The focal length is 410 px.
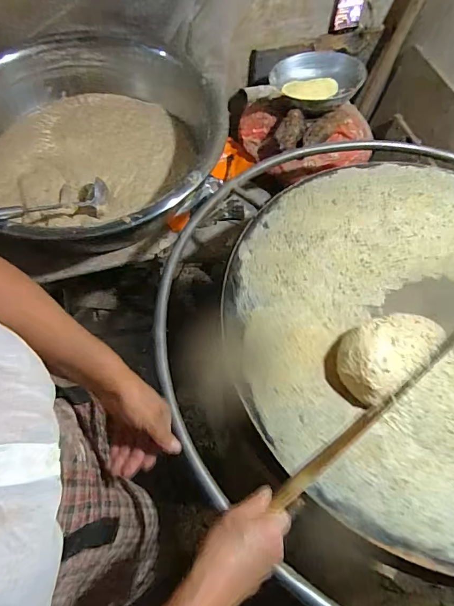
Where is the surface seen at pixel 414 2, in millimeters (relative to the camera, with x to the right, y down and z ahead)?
(497, -799, 1085)

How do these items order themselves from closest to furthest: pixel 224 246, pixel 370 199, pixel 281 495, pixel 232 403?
pixel 281 495, pixel 370 199, pixel 224 246, pixel 232 403

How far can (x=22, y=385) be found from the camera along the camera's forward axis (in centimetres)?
30.3

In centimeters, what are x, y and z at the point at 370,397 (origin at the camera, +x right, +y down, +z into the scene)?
(18.2, 11.9, 53.2)

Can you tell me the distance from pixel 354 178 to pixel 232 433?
36.65 inches

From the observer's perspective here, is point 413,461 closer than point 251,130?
Yes

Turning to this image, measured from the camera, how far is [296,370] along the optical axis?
0.574 meters

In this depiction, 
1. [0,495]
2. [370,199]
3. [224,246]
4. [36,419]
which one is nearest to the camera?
[0,495]

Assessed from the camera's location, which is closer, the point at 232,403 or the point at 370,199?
the point at 370,199

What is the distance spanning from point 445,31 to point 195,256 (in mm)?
912

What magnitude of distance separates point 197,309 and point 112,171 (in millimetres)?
749

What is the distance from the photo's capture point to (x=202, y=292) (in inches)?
63.51

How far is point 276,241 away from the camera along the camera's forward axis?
675mm

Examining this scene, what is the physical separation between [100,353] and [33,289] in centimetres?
10.4

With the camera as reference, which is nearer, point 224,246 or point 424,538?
point 424,538

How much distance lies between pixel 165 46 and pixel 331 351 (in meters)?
0.868

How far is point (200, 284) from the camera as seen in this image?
63.86 inches

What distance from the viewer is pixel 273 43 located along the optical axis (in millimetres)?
1118

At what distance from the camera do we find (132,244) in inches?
34.86

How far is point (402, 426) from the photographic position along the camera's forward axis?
0.541 metres

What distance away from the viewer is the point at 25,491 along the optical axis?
289 millimetres

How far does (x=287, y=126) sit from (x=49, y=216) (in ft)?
1.835

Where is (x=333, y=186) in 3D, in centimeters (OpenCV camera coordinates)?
(19.0, -20.9, 73.9)
